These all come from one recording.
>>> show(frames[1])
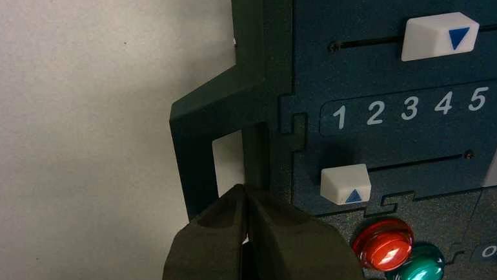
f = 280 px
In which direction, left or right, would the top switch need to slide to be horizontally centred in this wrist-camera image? Left
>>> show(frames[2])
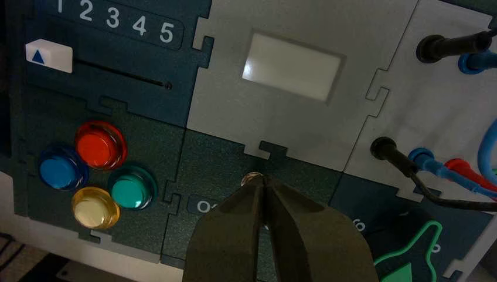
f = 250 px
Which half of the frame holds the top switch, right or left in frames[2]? Left
